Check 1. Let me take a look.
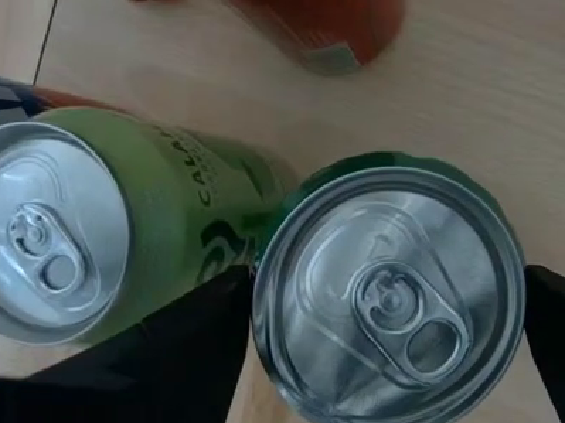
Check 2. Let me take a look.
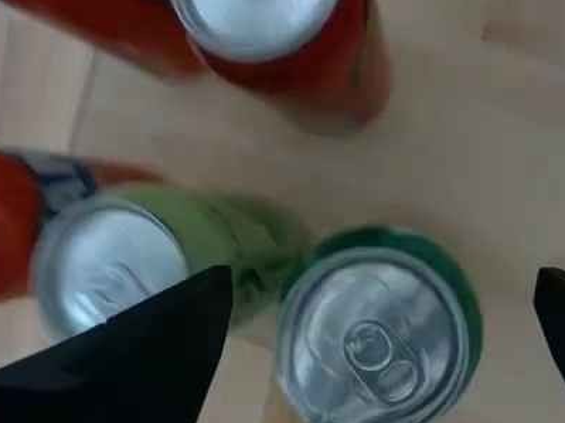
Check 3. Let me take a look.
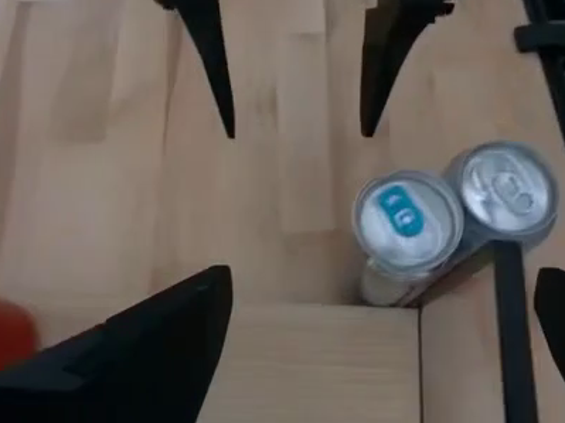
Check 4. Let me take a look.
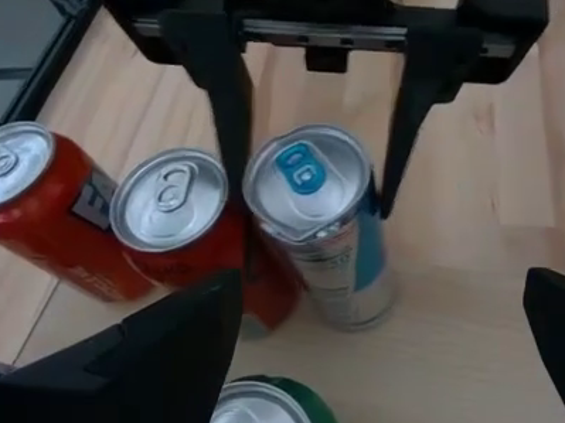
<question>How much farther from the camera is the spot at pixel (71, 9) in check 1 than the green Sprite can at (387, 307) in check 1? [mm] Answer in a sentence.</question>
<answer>The difference in camera distance, the spot at pixel (71, 9) in check 1 minus the green Sprite can at (387, 307) in check 1, is 169 millimetres.</answer>
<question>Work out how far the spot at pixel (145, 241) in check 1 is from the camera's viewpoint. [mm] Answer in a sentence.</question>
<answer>The range from the camera to the spot at pixel (145, 241) in check 1 is 117 millimetres.</answer>
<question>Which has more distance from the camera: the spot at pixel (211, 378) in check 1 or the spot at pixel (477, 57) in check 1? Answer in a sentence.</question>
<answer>In terms of distance to the camera, between the spot at pixel (477, 57) in check 1 and the spot at pixel (211, 378) in check 1 the larger belongs to the spot at pixel (477, 57) in check 1.</answer>
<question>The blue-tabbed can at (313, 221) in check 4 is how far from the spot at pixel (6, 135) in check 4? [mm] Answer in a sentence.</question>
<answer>The spot at pixel (6, 135) in check 4 and the blue-tabbed can at (313, 221) in check 4 are 184 millimetres apart.</answer>
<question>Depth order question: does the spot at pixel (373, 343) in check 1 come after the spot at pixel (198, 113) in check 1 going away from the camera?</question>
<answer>Nope.</answer>
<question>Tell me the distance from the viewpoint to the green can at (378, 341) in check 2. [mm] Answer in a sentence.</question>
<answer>The range from the camera to the green can at (378, 341) in check 2 is 119 millimetres.</answer>
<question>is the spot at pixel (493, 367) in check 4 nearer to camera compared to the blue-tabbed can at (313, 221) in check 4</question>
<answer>Nope.</answer>
